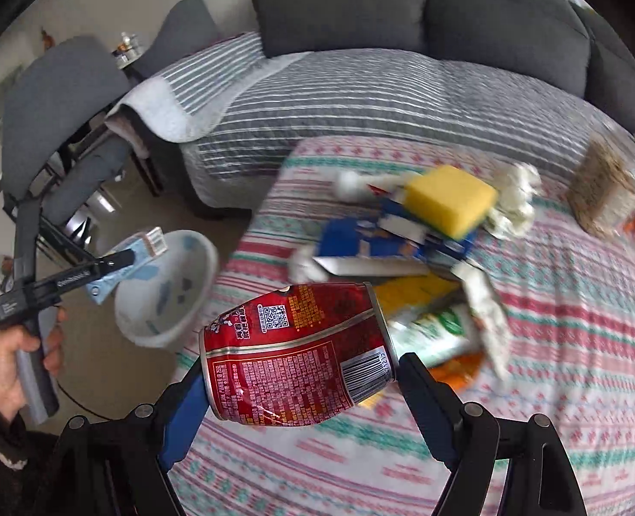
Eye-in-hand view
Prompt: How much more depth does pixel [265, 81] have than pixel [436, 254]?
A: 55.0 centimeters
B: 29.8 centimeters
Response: B

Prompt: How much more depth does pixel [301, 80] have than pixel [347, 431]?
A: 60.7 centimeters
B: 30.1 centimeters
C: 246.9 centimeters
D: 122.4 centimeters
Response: B

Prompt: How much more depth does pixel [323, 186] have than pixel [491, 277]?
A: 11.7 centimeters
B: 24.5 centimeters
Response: A

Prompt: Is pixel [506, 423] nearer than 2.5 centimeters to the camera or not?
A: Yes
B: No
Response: B

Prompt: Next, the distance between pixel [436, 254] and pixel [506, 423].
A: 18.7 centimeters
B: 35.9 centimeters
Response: A

